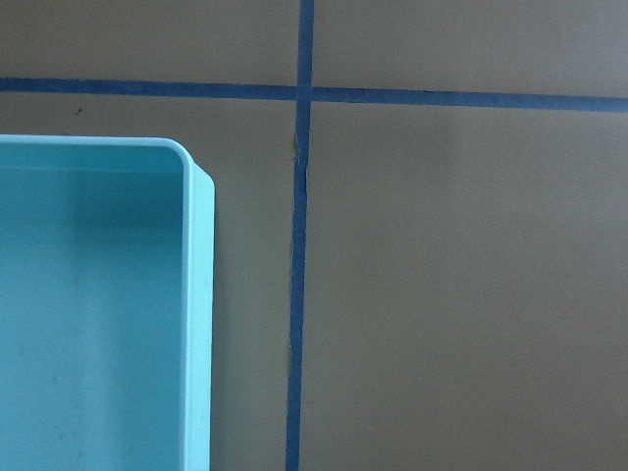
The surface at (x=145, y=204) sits 12.9 inches from the camera.
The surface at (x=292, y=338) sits 13.2 inches from the camera.
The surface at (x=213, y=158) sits 12.9 inches from the camera.
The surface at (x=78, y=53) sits 12.7 inches from the camera.
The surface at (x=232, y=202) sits 13.0 inches from the camera.
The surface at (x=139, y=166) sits 12.1 inches from the camera.
